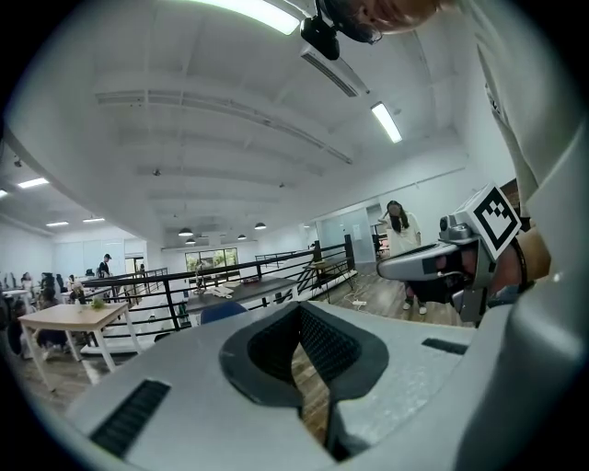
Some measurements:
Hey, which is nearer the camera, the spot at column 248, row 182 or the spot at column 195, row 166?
the spot at column 195, row 166
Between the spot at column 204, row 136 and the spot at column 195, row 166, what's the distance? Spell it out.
one hundred twenty-eight centimetres
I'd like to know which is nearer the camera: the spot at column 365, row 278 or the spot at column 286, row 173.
the spot at column 365, row 278
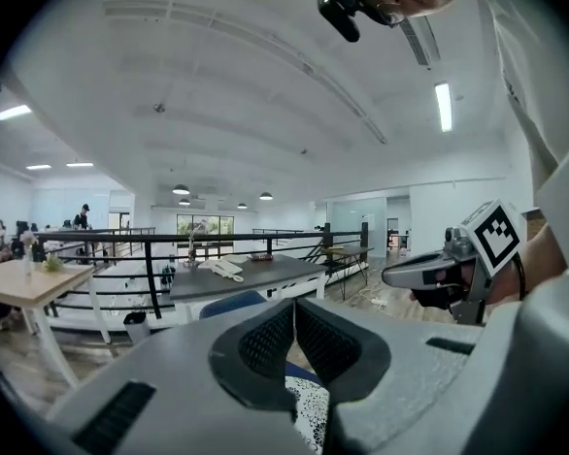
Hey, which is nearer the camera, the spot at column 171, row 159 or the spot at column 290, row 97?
the spot at column 290, row 97
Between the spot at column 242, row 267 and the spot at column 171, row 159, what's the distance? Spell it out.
five hundred sixty-seven centimetres
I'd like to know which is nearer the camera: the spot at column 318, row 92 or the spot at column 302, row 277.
the spot at column 302, row 277
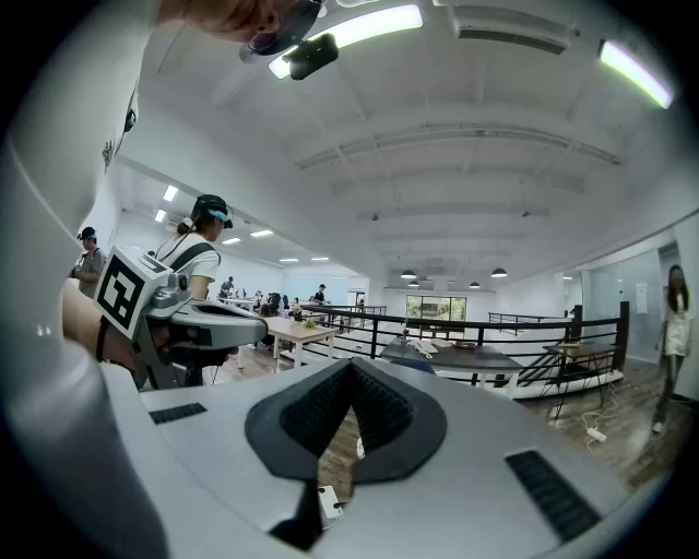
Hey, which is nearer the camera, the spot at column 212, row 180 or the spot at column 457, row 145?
the spot at column 212, row 180
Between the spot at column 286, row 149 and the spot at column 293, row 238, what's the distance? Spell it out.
one hundred fifty-nine centimetres
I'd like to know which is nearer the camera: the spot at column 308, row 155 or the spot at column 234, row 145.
the spot at column 234, row 145
